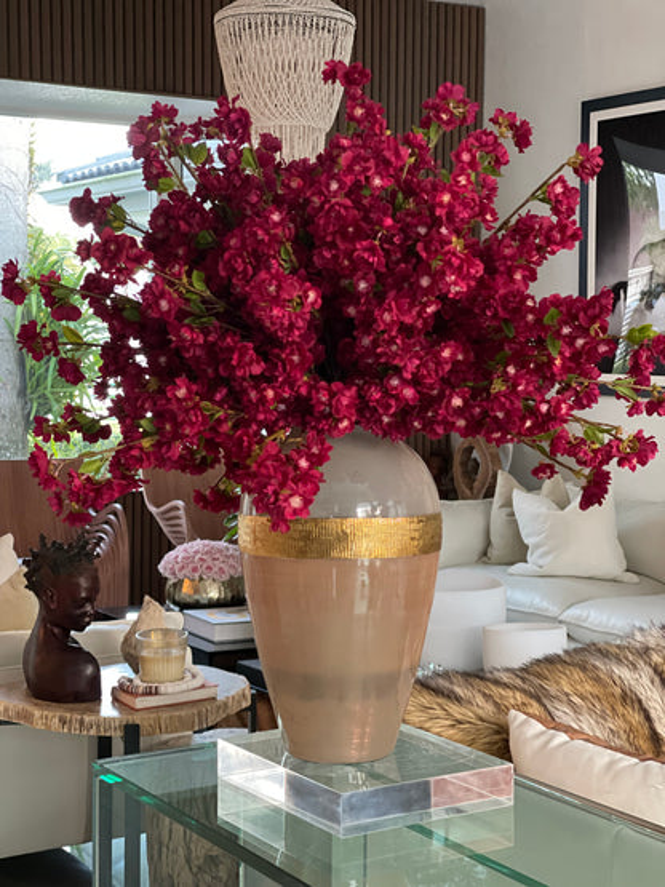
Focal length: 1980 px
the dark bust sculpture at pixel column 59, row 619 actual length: 1 foot
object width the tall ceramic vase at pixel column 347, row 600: 1 foot
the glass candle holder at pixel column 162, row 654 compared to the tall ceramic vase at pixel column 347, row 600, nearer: the tall ceramic vase
